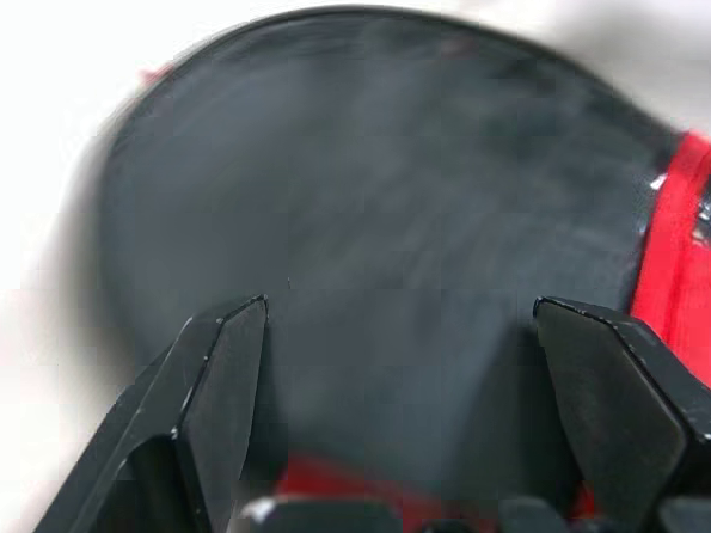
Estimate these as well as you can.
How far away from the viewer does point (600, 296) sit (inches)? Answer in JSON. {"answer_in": 4.8}
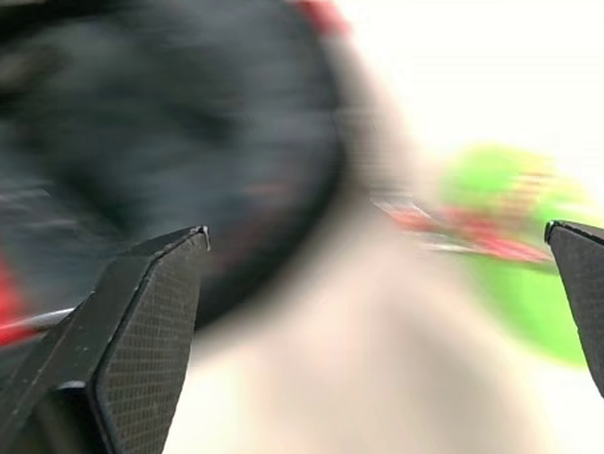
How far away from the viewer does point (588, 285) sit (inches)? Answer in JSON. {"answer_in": 3.5}
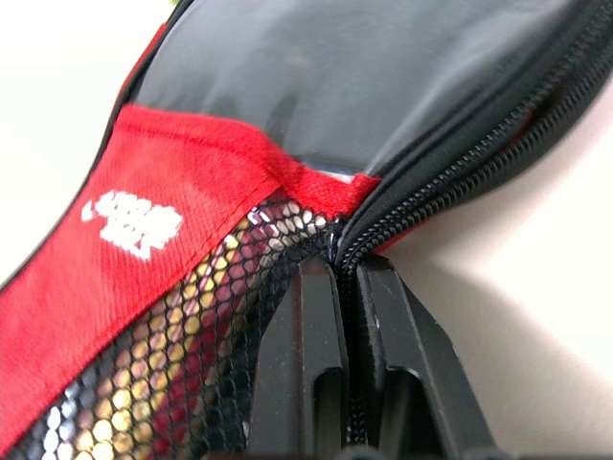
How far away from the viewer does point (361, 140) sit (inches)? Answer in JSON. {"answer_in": 4.0}
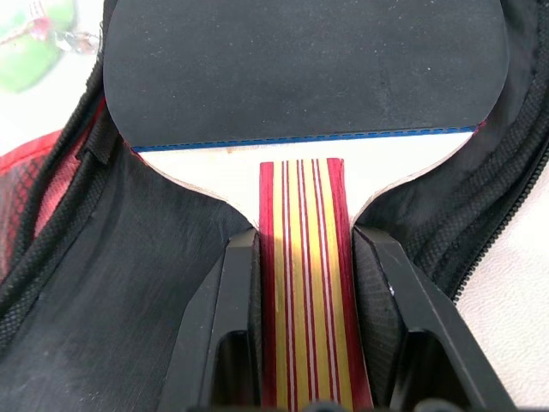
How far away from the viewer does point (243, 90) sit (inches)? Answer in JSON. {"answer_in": 4.5}
